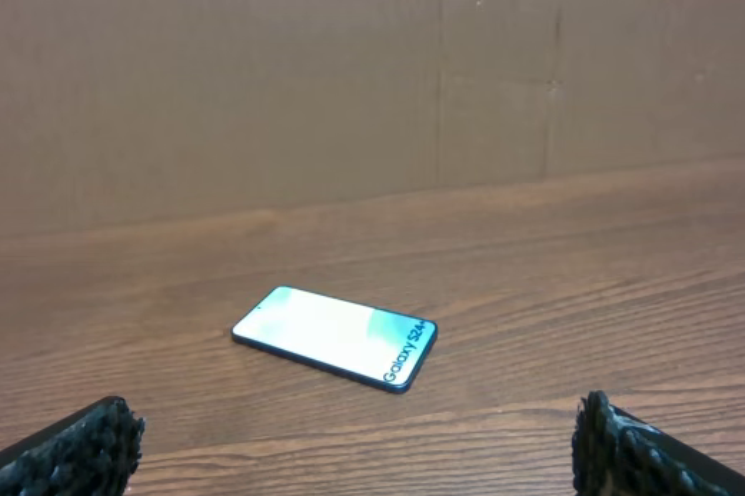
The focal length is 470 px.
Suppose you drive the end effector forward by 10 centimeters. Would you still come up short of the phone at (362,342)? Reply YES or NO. YES
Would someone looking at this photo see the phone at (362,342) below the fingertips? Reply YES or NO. NO
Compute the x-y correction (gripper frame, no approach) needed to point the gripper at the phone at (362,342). right 0.1 centimeters / down 14.3 centimeters
